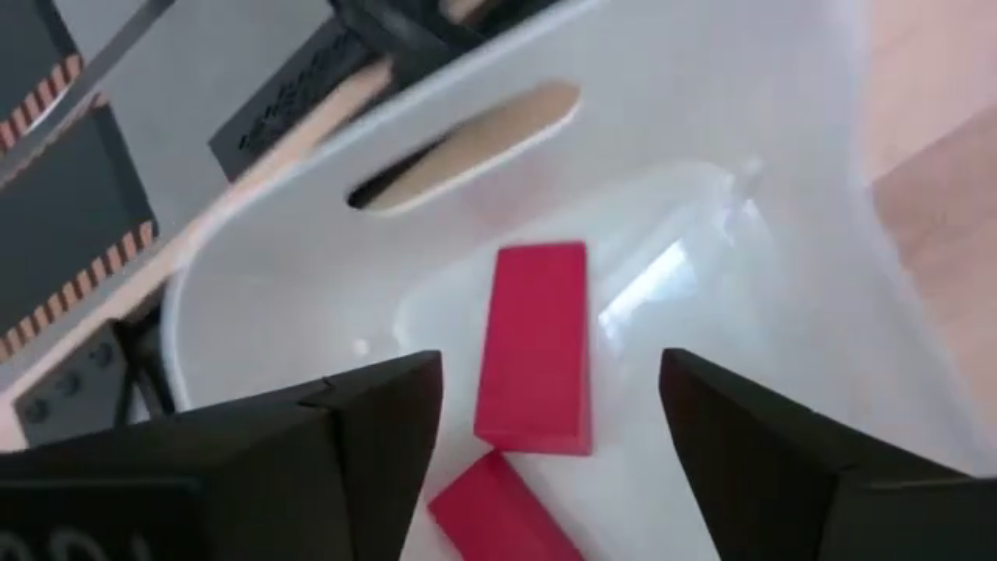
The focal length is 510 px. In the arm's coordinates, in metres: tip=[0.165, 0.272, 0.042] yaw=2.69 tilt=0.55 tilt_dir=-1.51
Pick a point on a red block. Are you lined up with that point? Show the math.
Red block: at (531, 415)
Where the gripper would land: (579, 367)
Gap right in the image ≈ -0.014 m
Gap up in the image ≈ -0.015 m
Image right, in the arm's axes = (cos(yaw), sin(yaw)) = (cos(2.69), sin(2.69)) = (-0.900, 0.436)
Image up, in the arm's axes = (-sin(yaw), cos(yaw)) = (-0.436, -0.900)
Move = gap right · image right + gap up · image up = -0.014 · (-0.900, 0.436) + (-0.015) · (-0.436, -0.900) = (0.019, 0.007) m
Goal = tip + move = (0.165, 0.272) + (0.019, 0.007) = (0.184, 0.279) m
Length of the move = √(0.019² + 0.007²) = 0.02025 m
Lined up (within 0.02 m)? 0.02025 ≥ 0.02, so no
